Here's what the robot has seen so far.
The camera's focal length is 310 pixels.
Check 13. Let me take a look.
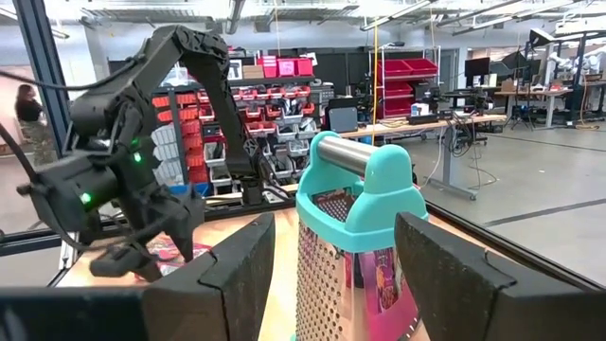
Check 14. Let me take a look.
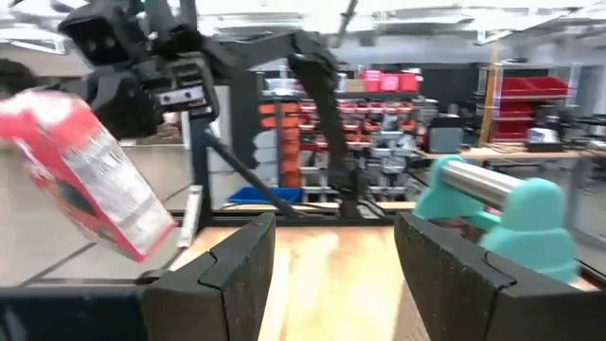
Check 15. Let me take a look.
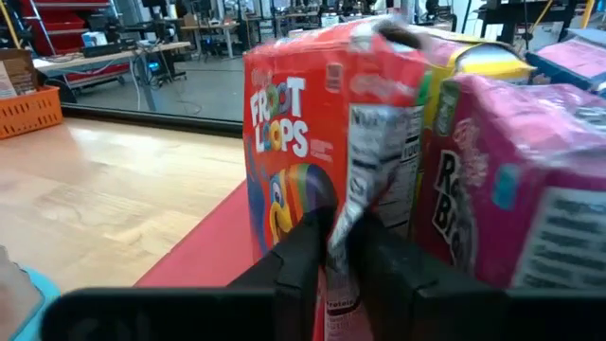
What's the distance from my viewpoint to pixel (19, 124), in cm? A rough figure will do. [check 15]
Roughly 46 cm from the viewpoint.

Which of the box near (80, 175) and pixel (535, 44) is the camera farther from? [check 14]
Pixel (535, 44) is farther.

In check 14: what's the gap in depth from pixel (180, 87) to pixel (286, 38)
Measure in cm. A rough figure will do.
Depth difference is 23 cm.

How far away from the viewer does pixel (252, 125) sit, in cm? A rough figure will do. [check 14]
Roughly 378 cm.

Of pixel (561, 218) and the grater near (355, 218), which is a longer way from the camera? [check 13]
Pixel (561, 218) is the more distant one.

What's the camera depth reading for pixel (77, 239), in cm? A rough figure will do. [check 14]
About 269 cm from the camera.

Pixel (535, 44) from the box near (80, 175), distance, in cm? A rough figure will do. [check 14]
Just about 575 cm.

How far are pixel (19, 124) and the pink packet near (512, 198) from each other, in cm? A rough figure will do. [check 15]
About 62 cm apart.

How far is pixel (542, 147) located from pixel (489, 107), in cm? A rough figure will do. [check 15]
It comes to 2 cm.

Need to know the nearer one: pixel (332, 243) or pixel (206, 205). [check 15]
I'd say pixel (332, 243).

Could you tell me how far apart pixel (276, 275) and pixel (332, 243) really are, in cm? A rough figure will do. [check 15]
3 cm or so.

